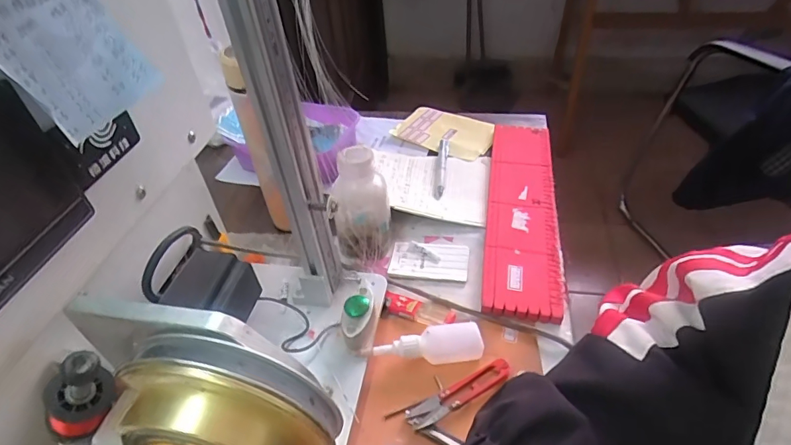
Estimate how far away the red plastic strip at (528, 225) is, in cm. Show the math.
Endpoints: (531, 127), (523, 319)
True size ≈ 23.8 cm
Size in the image = √((531 − 523)² + (319 − 127)²) = 192 px
Focal length ≈ 460 px
Distance = focal length × true size ÷ size in the image = 460 × 23.8 ÷ 192 = 57.0 cm
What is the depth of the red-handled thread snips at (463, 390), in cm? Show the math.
Endpoints: (409, 423), (509, 365)
True size ≈ 10.2 cm
Size in the image = √((509 − 409)² + (423 − 365)²) = 116 px
Distance = focal length × true size ÷ size in the image = 460 × 10.2 ÷ 116 = 40.4 cm
